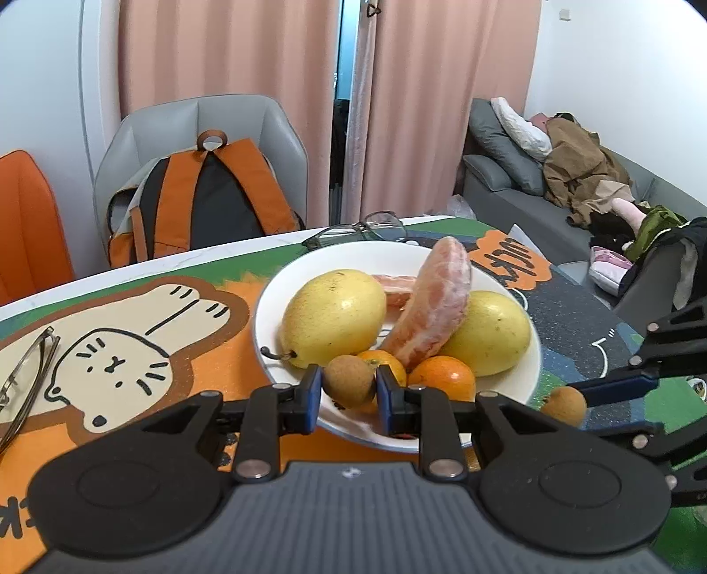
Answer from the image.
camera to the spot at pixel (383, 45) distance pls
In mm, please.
1183 mm
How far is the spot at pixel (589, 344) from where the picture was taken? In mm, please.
271 mm
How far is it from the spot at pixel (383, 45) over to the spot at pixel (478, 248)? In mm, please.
1332 mm
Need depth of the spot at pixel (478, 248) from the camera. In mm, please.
406 mm
